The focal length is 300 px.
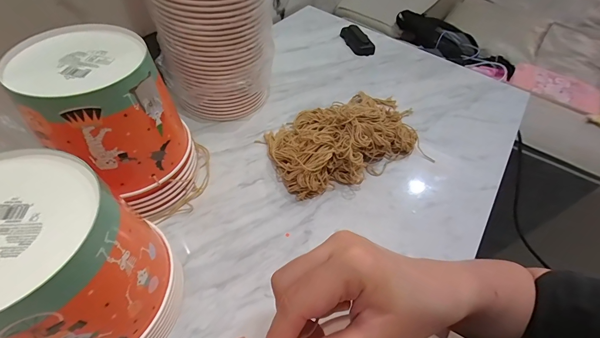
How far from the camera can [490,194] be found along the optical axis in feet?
1.553

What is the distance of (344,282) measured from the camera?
172 millimetres

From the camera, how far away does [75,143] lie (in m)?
0.299

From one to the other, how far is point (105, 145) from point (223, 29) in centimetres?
21.8

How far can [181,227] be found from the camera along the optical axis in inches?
15.75

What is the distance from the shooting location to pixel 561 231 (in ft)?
2.368

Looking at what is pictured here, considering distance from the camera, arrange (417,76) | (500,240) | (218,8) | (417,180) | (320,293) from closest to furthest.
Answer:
(320,293) → (218,8) → (417,180) → (417,76) → (500,240)

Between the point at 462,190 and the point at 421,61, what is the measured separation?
0.361 metres

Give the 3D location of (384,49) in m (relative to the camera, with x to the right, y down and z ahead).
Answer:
(0.199, -0.279, 0.705)

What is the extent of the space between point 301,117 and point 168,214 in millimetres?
257

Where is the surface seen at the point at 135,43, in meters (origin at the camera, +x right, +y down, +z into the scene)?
(-0.183, -0.139, 0.335)

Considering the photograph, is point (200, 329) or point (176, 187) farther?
point (176, 187)

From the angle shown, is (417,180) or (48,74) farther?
(417,180)

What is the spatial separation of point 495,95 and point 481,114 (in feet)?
0.237

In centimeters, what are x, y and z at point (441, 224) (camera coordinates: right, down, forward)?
(20.6, 8.1, 43.7)

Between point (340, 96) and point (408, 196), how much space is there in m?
0.250

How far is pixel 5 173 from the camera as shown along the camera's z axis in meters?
0.232

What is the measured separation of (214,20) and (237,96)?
124mm

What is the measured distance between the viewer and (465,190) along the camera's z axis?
0.477 m

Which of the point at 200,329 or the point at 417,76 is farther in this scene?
the point at 417,76

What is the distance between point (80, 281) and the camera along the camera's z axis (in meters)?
0.202

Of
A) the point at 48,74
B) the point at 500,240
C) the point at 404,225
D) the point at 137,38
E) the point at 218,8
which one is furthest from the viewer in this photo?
the point at 500,240

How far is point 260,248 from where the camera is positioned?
0.395m
